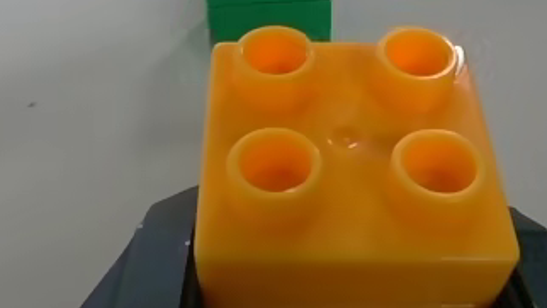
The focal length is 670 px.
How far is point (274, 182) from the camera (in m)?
0.074
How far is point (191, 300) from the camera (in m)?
0.068
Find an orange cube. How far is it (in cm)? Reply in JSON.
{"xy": [355, 240], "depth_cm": 6.8}
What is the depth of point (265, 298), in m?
0.072
